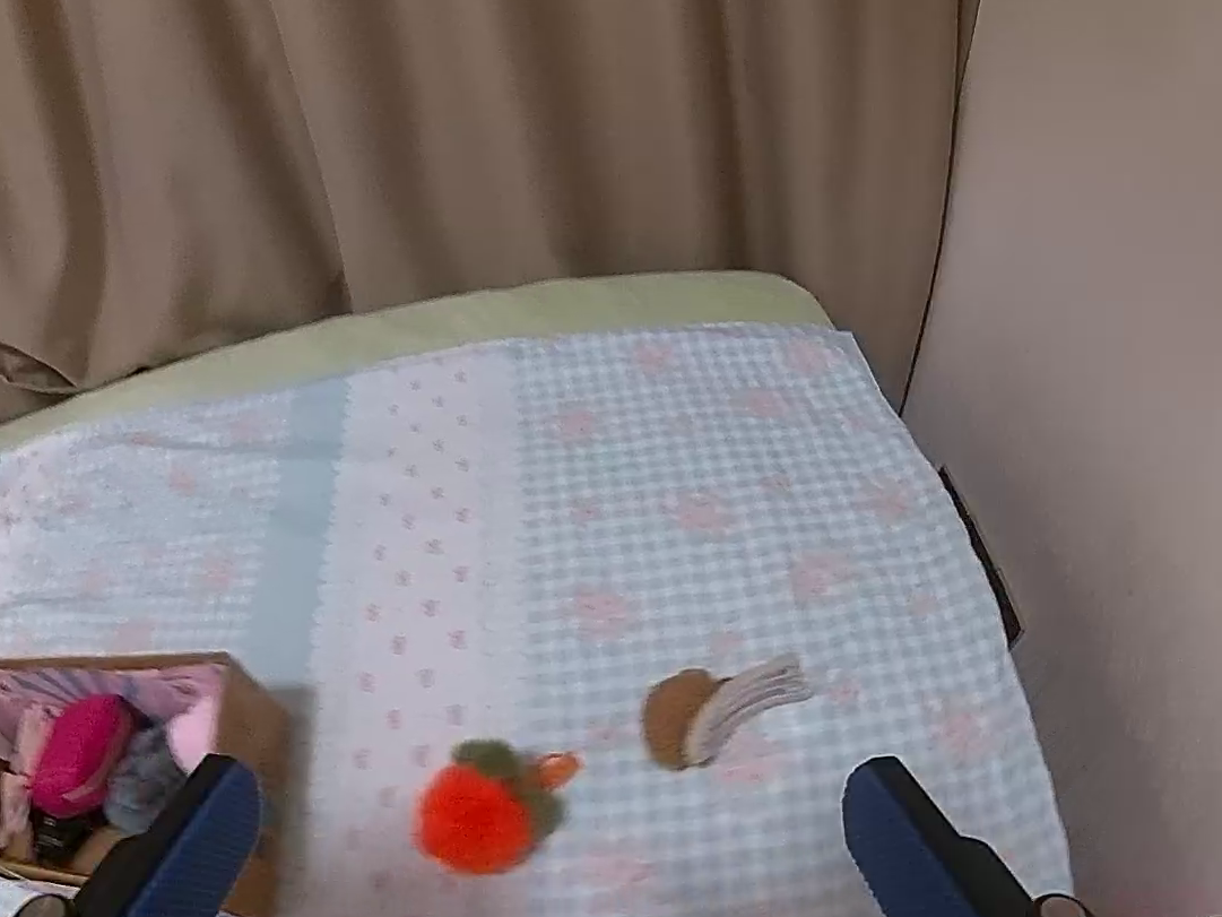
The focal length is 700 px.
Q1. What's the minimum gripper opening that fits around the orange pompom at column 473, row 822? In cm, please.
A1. Just about 7.4 centimetres.

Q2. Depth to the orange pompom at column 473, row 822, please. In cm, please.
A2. Around 38.8 centimetres.

